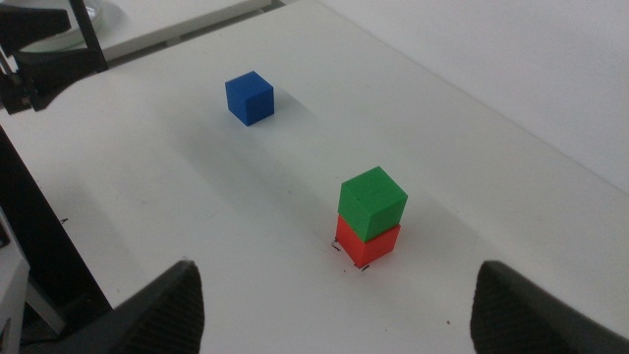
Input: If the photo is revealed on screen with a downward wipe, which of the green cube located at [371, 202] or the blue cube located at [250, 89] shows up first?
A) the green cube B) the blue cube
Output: B) the blue cube
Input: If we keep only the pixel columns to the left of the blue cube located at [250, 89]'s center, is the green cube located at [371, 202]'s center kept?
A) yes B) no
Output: B) no
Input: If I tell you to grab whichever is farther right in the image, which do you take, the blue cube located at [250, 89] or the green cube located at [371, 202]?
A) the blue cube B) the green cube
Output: B) the green cube
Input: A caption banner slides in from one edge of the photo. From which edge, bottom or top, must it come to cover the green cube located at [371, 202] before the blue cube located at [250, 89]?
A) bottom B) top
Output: A) bottom
